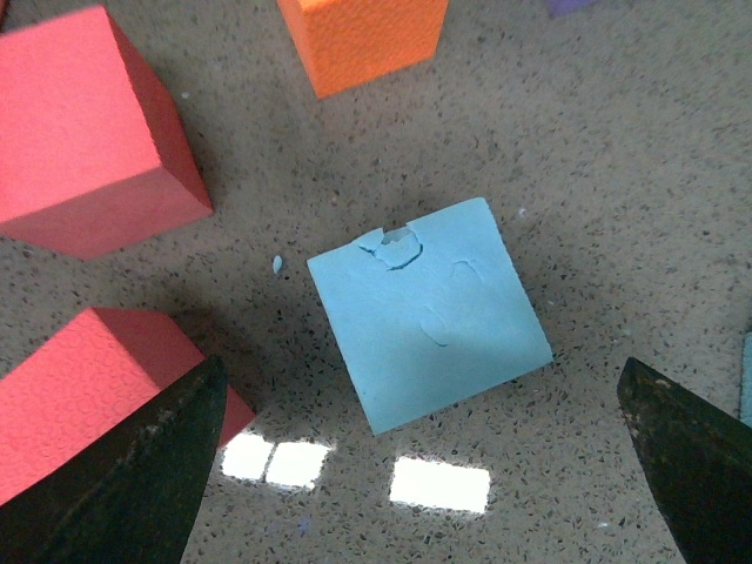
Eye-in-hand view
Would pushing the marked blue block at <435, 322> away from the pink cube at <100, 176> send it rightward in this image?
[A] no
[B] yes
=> B
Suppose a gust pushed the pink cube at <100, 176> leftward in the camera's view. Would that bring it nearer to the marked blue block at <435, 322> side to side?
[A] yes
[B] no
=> B
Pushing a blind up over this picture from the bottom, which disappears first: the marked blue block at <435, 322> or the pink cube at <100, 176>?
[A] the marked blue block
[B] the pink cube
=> A
